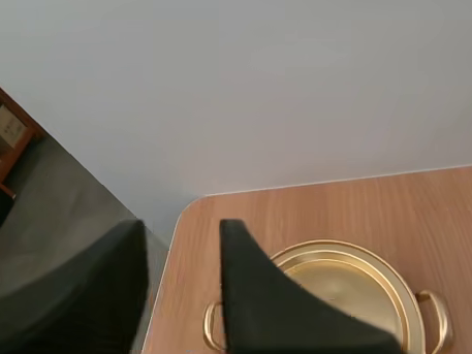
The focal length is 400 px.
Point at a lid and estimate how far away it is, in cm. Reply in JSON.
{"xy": [341, 274], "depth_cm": 38.8}
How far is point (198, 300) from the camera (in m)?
0.500
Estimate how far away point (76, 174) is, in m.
2.221
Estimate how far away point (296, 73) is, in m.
0.419
